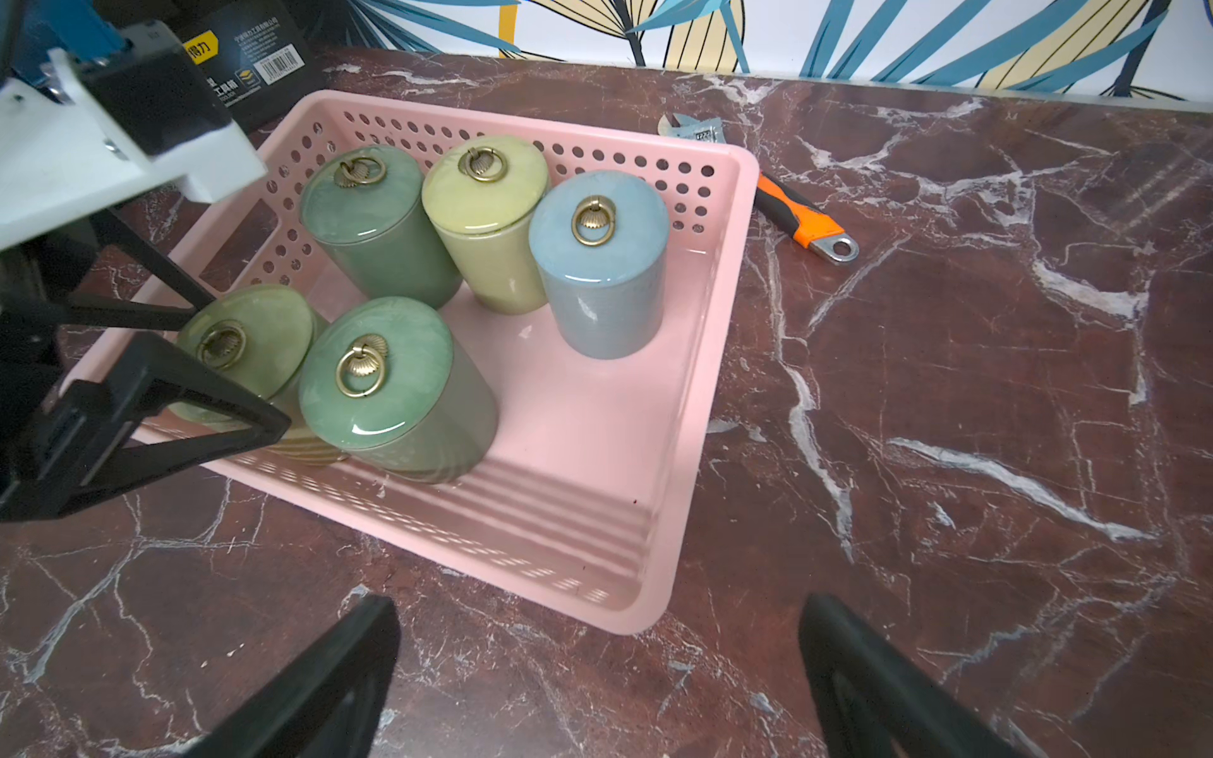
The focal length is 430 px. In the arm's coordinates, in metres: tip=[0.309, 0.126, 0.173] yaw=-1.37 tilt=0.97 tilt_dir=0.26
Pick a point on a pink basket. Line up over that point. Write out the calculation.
Pink basket: at (562, 519)
Going straight down, the gripper lands at: (613, 620)
Offset right in the image ≈ -0.034 m
Offset up in the image ≈ 0.051 m
Image right, in the arm's axes = (cos(yaw), sin(yaw)) = (cos(-1.37), sin(-1.37)) = (0.199, -0.980)
Image up, in the arm's axes = (-sin(yaw), cos(yaw)) = (0.980, 0.199)
Move = offset right × image right + offset up × image up = -0.034 × (0.199, -0.980) + 0.051 × (0.980, 0.199) = (0.043, 0.043) m
Goal = tip + move = (0.309, 0.126) + (0.043, 0.043) = (0.352, 0.169) m
Length of the move = √(0.043² + 0.043²) = 0.061 m
Already lined up (within 0.02 m)? 0.061 ≥ 0.02, so no
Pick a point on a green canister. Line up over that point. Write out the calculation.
Green canister: at (486, 185)
Going straight down, the gripper lands at: (613, 620)
Offset right in the image ≈ -0.071 m
Offset up in the image ≈ 0.207 m
Image right, in the arm's axes = (cos(yaw), sin(yaw)) = (cos(-1.37), sin(-1.37)) = (0.199, -0.980)
Image up, in the arm's axes = (-sin(yaw), cos(yaw)) = (0.980, 0.199)
Move = offset right × image right + offset up × image up = -0.071 × (0.199, -0.980) + 0.207 × (0.980, 0.199) = (0.189, 0.111) m
Goal = tip + move = (0.309, 0.126) + (0.189, 0.111) = (0.498, 0.237) m
Length of the move = √(0.189² + 0.111²) = 0.219 m
Already lined up (within 0.02 m)? 0.219 ≥ 0.02, so no
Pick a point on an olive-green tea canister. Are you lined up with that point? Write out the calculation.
Olive-green tea canister: at (398, 401)
Going straight down, the gripper lands at: (613, 620)
Offset right in the image ≈ -0.100 m
Offset up in the image ≈ 0.084 m
Image right, in the arm's axes = (cos(yaw), sin(yaw)) = (cos(-1.37), sin(-1.37)) = (0.199, -0.980)
Image up, in the arm's axes = (-sin(yaw), cos(yaw)) = (0.980, 0.199)
Move = offset right × image right + offset up × image up = -0.100 × (0.199, -0.980) + 0.084 × (0.980, 0.199) = (0.062, 0.115) m
Goal = tip + move = (0.309, 0.126) + (0.062, 0.115) = (0.371, 0.241) m
Length of the move = √(0.062² + 0.115²) = 0.131 m
Lined up (within 0.02 m)? 0.131 ≥ 0.02, so no
